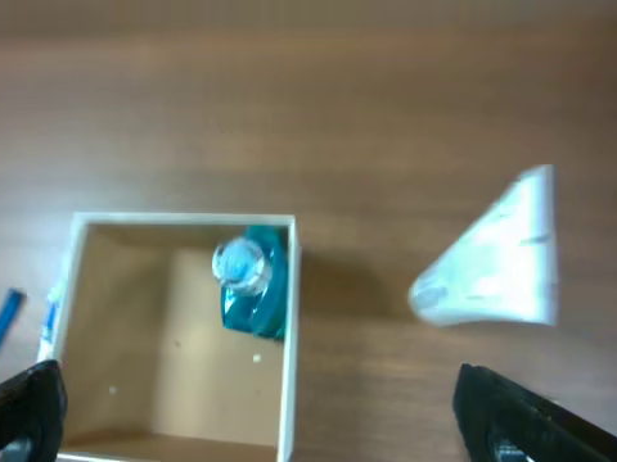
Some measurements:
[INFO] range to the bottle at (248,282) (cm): 24.6
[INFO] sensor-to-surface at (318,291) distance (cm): 41.1
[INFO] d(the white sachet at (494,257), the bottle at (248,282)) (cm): 14.2
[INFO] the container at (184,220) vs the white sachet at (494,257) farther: container
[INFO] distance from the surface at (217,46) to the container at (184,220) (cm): 27.6
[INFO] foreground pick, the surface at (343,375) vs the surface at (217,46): surface at (343,375)
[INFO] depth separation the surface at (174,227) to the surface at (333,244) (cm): 7.4
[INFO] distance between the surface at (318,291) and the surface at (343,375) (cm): 8.0
